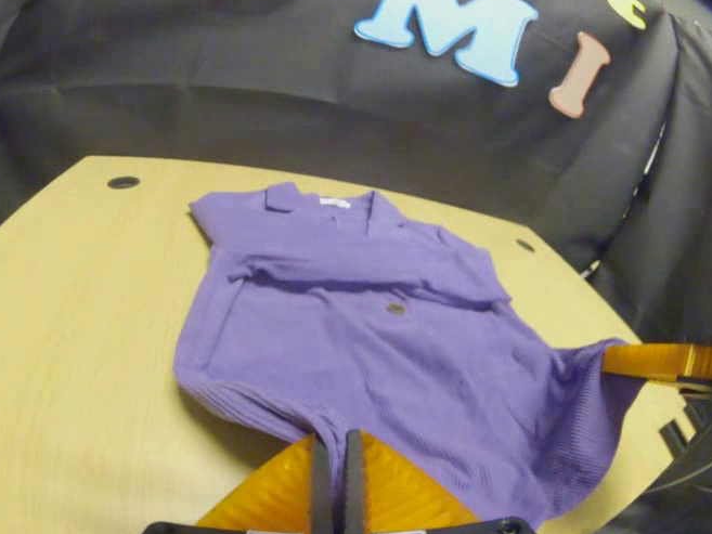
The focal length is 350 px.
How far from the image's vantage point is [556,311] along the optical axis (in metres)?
0.550

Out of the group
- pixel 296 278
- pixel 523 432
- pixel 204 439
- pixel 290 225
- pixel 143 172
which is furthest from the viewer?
pixel 143 172

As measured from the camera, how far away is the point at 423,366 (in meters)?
0.325

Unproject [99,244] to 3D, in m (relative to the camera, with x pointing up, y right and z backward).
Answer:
(0.042, -0.336, -0.366)

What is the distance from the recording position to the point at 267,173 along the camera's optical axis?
29.19 inches

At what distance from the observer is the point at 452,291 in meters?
0.438

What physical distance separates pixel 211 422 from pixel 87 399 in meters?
0.111

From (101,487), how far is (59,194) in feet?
1.874

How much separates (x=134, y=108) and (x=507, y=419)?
0.942 meters

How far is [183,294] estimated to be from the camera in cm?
34.1

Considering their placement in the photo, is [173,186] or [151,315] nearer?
[151,315]

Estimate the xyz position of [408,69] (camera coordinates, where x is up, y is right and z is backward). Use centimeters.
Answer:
(51.0, 12.4, -66.4)

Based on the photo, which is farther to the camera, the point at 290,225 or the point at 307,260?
the point at 290,225

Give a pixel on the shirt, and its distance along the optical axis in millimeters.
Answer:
[382,330], 351 millimeters

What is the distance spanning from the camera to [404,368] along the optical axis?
316 millimetres

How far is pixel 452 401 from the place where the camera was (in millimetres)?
298

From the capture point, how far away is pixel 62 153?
2.017ft

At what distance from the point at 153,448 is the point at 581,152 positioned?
3.883 feet
